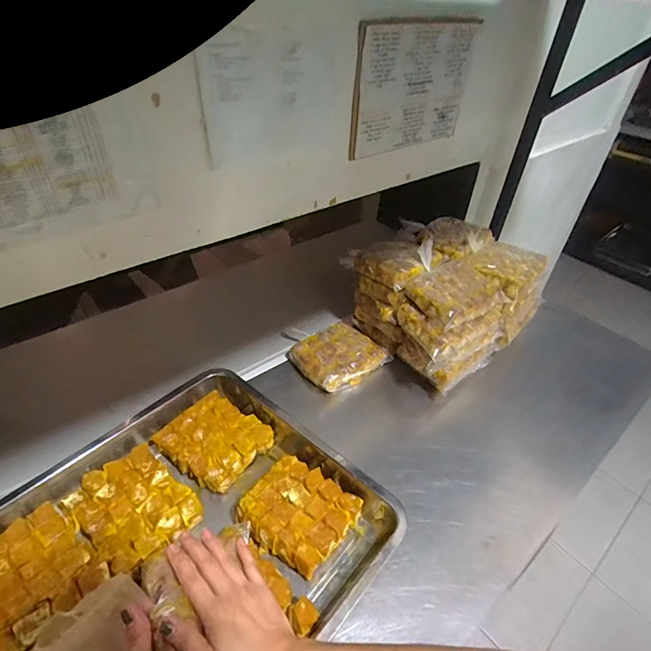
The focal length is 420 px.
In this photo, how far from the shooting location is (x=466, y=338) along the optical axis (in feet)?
2.270

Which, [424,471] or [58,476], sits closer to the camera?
[58,476]

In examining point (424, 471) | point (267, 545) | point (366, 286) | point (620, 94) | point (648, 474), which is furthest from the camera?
point (648, 474)

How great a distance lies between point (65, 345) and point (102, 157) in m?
0.458

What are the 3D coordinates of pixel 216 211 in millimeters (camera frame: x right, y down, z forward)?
(-148, -155, 576)

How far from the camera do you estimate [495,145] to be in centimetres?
94.4

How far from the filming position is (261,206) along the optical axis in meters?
0.616

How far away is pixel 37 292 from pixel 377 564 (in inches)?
19.66

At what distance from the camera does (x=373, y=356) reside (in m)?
0.771

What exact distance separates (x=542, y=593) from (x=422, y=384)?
897 mm

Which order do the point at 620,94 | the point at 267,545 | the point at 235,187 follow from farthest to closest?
1. the point at 620,94
2. the point at 235,187
3. the point at 267,545

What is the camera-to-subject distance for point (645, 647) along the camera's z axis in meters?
1.108

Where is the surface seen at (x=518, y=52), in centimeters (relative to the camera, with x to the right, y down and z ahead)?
(39.2, -55.5, 86.1)

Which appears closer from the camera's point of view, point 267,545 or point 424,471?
point 267,545

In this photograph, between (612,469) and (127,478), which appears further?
(612,469)

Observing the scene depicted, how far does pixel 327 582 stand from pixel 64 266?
48.4 centimetres

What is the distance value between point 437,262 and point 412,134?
0.761ft

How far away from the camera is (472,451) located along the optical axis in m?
0.658

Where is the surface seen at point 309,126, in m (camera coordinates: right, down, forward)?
(-0.022, -0.286, 0.607)

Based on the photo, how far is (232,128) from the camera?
1.744 ft

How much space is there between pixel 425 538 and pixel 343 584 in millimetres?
123

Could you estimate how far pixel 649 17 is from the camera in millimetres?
1207

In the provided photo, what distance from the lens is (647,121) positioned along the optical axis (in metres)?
2.056
